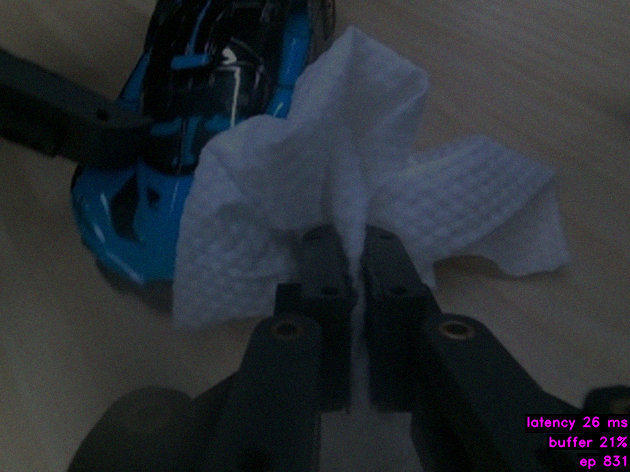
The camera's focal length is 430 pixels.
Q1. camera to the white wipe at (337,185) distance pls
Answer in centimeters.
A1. 8.8 cm

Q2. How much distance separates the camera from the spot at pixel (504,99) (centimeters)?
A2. 13.8 cm

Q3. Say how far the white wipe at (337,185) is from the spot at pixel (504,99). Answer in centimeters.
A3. 8.3 cm

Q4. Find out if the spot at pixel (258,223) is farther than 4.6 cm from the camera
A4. yes

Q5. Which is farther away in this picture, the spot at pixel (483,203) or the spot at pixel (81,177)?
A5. the spot at pixel (81,177)

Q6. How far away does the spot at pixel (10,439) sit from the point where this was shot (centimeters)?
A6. 11.2 cm

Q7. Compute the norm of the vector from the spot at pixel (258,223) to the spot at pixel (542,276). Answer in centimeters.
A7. 7.1 cm

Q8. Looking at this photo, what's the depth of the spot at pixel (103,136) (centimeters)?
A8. 11.1 cm

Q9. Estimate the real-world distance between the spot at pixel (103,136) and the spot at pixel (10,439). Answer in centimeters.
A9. 8.4 cm

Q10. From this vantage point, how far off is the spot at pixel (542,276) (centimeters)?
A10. 10.5 cm

